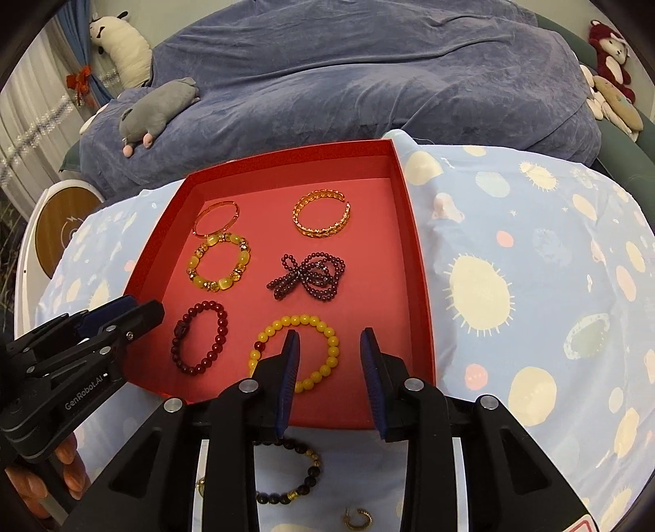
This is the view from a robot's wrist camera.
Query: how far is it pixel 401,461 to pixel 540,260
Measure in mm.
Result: 208 mm
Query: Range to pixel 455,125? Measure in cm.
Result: 58.6 cm
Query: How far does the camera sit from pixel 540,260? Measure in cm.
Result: 17.6 cm
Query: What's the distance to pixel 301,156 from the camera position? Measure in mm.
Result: 241 mm
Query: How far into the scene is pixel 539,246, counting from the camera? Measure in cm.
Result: 18.4 cm
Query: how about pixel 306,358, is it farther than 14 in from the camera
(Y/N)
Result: N
